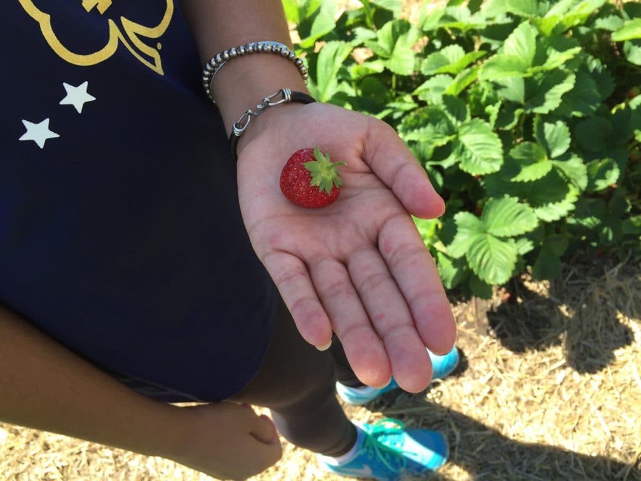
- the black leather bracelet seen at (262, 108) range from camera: 512 mm
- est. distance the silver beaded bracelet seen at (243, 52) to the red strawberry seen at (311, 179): 105 mm
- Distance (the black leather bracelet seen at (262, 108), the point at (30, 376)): 204 mm
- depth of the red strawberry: 470 mm
